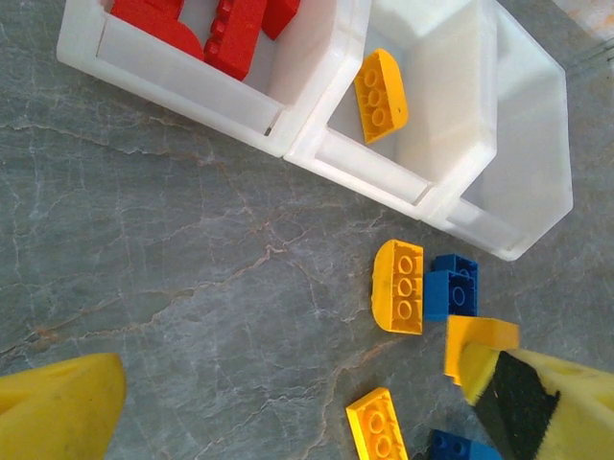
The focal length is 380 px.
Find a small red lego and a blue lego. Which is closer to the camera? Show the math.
Small red lego: at (235, 28), depth ≈ 21.5 cm
Blue lego: at (451, 294), depth ≈ 26.7 cm
Depths: 21.5 < 26.7
Closer to the camera: small red lego
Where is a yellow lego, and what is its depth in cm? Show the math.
Location: (399, 261)
Edge pixels: (397, 241), (397, 332)
Size in pixels = 332 - 241 = 91 px
Real size ≈ 6.4 cm
Depth = focal length × real size / size in pixels = 380 × 6.4 / 91 = 26.7 cm
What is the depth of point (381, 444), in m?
0.246
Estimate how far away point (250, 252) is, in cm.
23.3
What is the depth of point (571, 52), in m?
0.589
